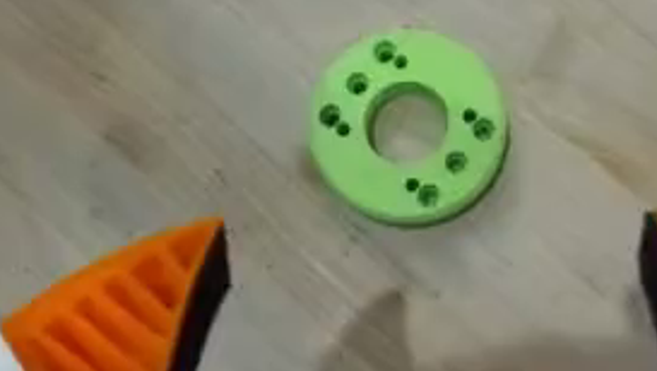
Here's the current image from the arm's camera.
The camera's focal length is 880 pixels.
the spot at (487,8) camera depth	41.4 centimeters
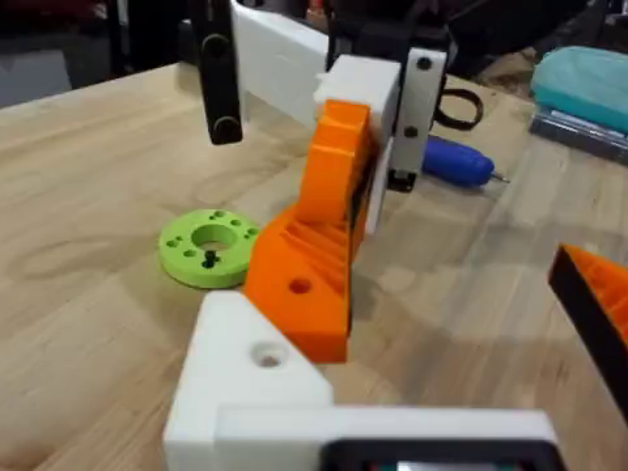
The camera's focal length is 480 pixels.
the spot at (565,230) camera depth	53.8 centimeters
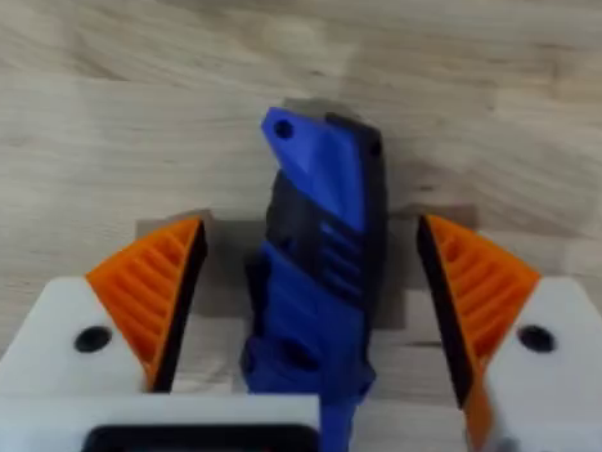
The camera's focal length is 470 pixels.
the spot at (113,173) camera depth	20.0 centimeters
